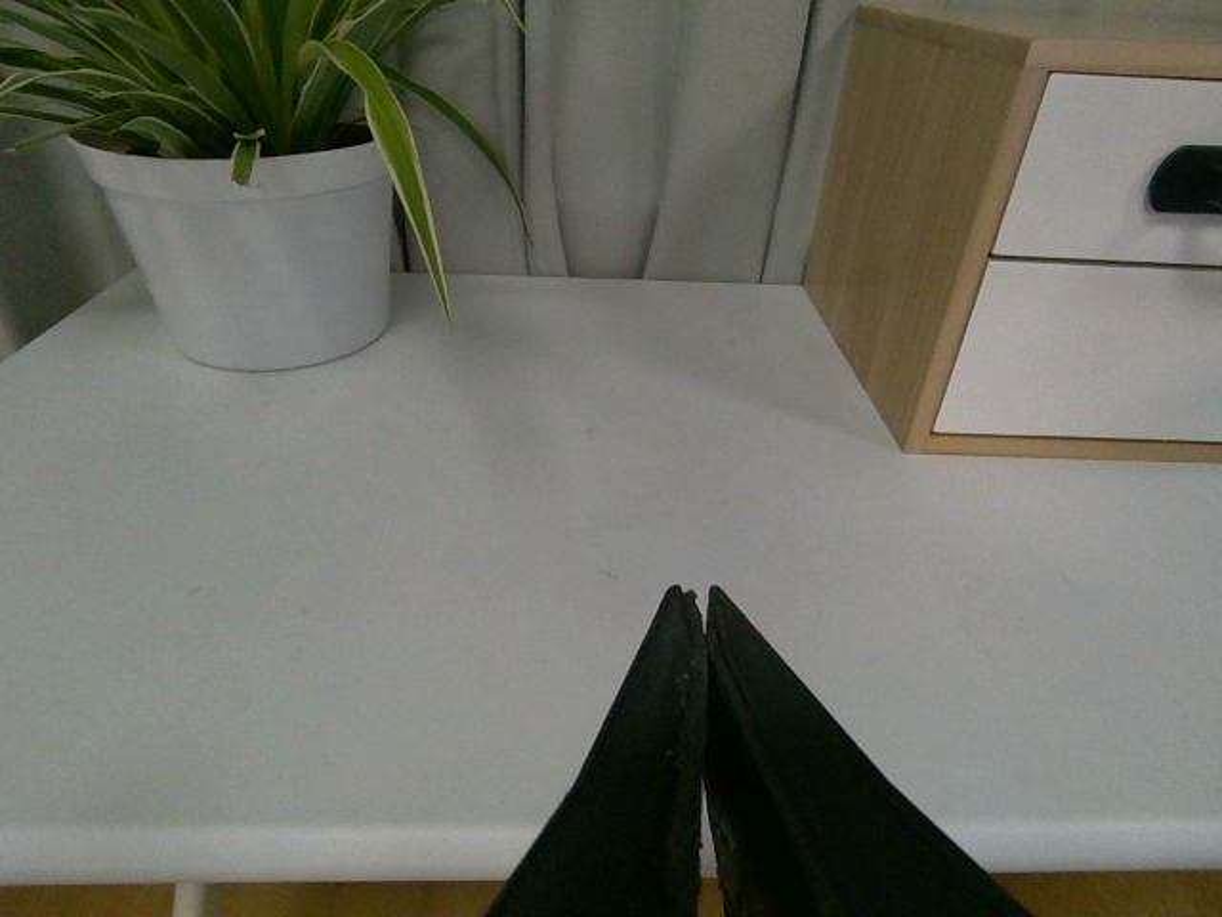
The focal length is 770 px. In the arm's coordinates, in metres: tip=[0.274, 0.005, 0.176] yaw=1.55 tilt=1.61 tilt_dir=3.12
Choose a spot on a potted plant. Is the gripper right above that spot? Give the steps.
Potted plant: at (260, 241)
Where the gripper would land: below the image
Offset right in the image ≈ -0.204 m
Offset up in the image ≈ 0.357 m
Image right, in the arm's axes = (cos(yaw), sin(yaw)) = (cos(1.55), sin(1.55)) = (0.021, 1.000)
Image up, in the arm's axes = (-sin(yaw), cos(yaw)) = (-1.000, 0.021)
Move = offset right × image right + offset up × image up = -0.204 × (0.021, 1.000) + 0.357 × (-1.000, 0.021) = (-0.361, -0.197) m
Goal = tip + move = (0.274, 0.005) + (-0.361, -0.197) = (-0.087, -0.192) m
Length of the move = √((-0.361)² + (-0.197)²) = 0.411 m
Lined up (within 0.02 m)? 0.411 ≥ 0.02, so no
